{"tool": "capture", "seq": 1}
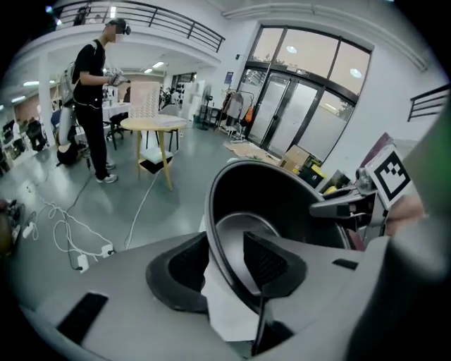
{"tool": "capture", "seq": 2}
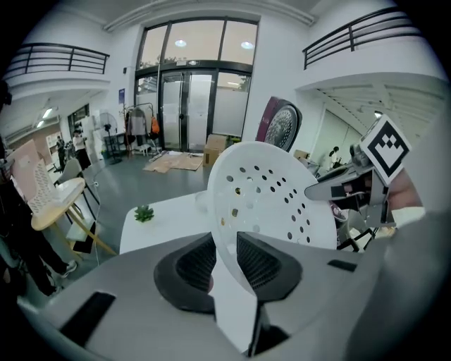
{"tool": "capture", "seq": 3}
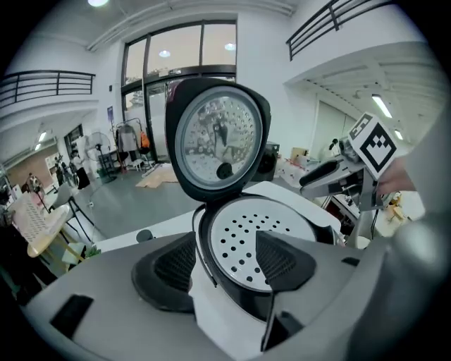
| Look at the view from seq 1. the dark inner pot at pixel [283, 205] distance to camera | 17 cm |
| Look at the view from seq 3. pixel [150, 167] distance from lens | 267 cm |
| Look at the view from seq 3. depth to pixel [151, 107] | 225 cm |
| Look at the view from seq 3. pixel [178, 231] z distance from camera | 39 cm |
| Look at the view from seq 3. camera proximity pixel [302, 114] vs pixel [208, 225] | Pixel [208, 225] |
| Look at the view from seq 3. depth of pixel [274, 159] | 207 cm |
